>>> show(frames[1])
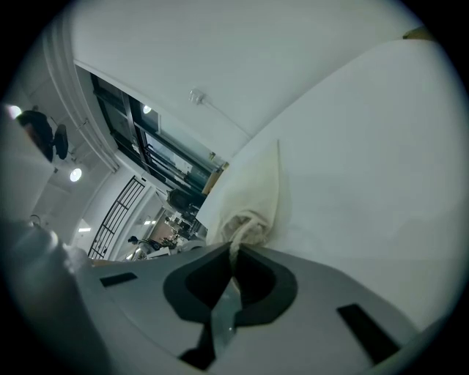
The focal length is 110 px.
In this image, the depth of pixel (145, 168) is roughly 11.0 ft.
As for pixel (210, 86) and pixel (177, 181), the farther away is pixel (177, 181).
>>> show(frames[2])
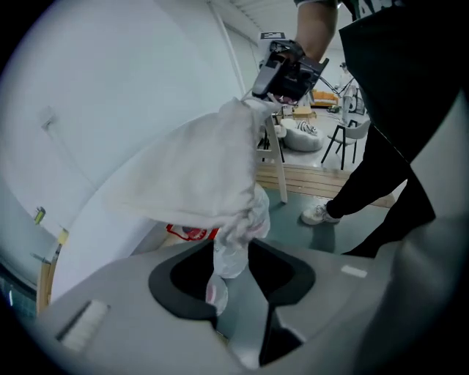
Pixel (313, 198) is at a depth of 2.8 ft.
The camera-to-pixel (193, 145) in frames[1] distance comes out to 5.3 ft.
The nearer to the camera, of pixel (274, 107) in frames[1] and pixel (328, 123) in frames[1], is pixel (328, 123) in frames[1].
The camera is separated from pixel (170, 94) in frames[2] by 2.0 ft.
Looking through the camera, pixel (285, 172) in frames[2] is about 4.1 ft away.
